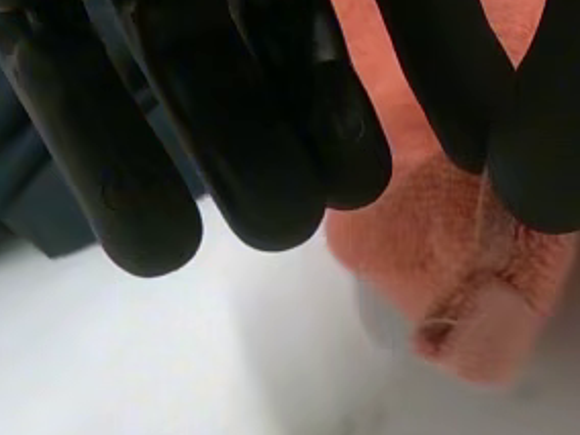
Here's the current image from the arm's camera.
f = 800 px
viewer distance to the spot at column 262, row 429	23 centimeters
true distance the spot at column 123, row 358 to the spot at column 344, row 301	10 centimeters
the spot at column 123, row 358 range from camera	30 centimeters
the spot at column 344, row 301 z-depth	24 centimeters
